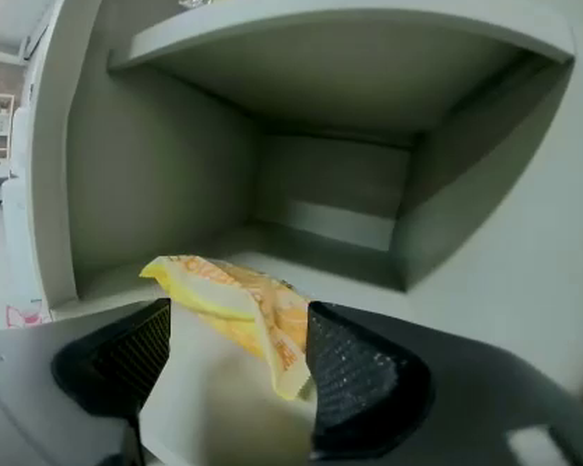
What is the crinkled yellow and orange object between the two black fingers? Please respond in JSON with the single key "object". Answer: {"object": "packet"}
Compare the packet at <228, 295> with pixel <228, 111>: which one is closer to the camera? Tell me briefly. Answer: Should be the packet at <228, 295>.
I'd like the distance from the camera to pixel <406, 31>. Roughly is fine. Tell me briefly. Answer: 0.07 m from the camera.
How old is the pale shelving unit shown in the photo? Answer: The age of the shelving unit cannot be determined from the photo.
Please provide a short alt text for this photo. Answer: A gripper with two black fingers holds a yellow and orange packet in front of a pale shelf compartment.
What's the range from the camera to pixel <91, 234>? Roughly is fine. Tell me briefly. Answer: 0.13 m from the camera.
